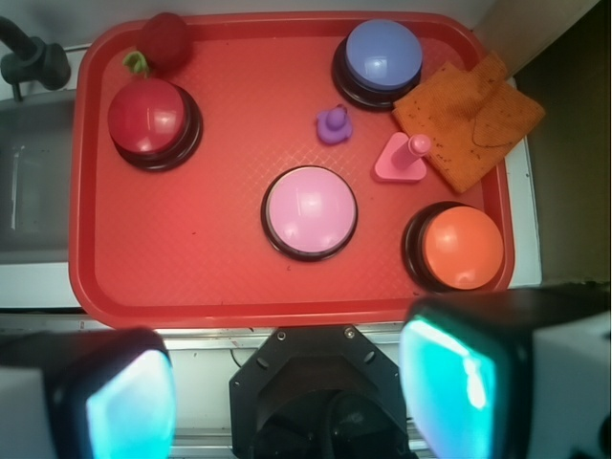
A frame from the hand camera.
### If someone said the bolt @ (x=406, y=158) is to the right of the pink button @ (x=308, y=211) in this photo, would they be wrong?
no

### If you stuck a marker halfway between the bolt @ (x=406, y=158) and the pink button @ (x=308, y=211), which side of the marker would the bolt @ (x=406, y=158) be on, right or left?
right

